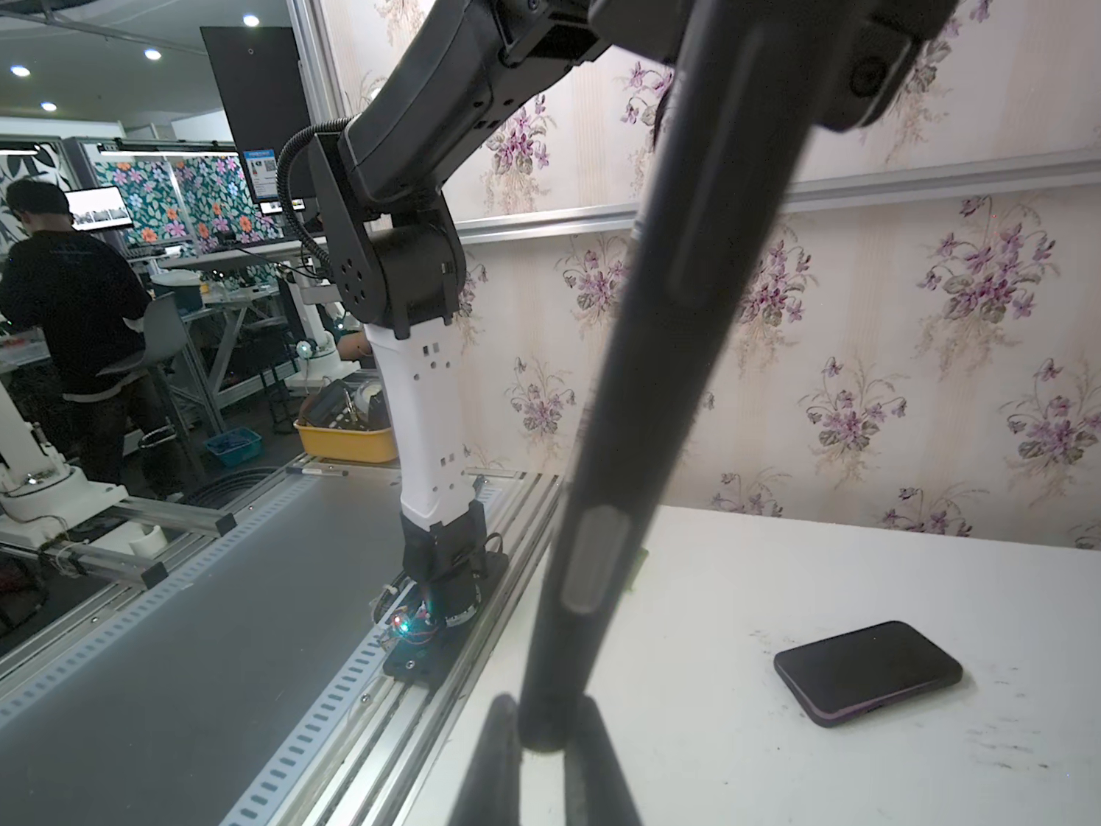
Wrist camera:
50 millimeters: is the black phone located at (850,673) wider than that?
Answer: Yes
What distance is the dark phone case located at (948,673) from the camera at (mm)?
Answer: 448 millimeters
